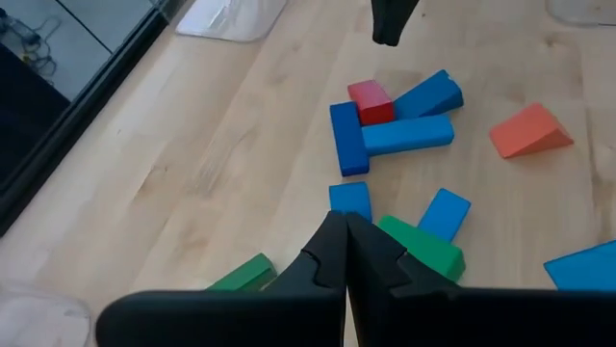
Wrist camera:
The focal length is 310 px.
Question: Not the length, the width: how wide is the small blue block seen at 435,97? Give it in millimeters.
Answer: about 33 mm

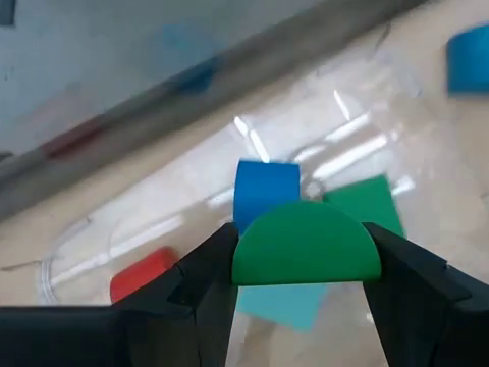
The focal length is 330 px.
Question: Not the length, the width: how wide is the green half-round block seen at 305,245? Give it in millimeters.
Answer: about 20 mm

